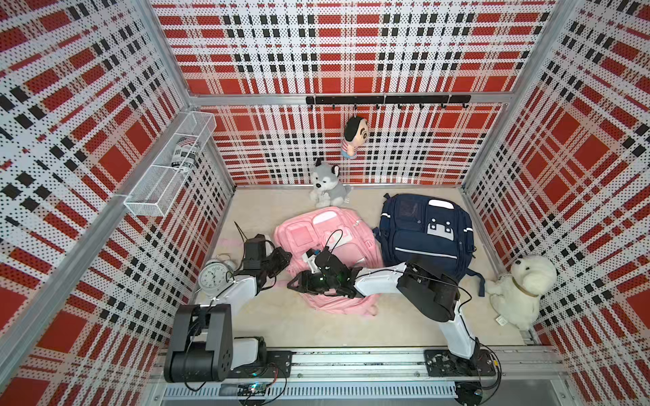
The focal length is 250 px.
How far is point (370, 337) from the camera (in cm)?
80.3
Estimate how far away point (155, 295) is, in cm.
75.8
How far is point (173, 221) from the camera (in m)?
0.849
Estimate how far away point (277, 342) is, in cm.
79.7
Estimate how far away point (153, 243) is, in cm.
75.9
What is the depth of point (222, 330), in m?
0.433
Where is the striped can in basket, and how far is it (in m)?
(185, 155), 0.746 m
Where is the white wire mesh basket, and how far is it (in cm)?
(154, 195), 69.5 cm
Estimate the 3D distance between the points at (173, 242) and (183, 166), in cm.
28.7
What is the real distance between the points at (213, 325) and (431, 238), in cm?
83.2
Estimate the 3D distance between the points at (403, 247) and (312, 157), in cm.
58.8
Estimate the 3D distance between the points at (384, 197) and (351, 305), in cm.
56.1
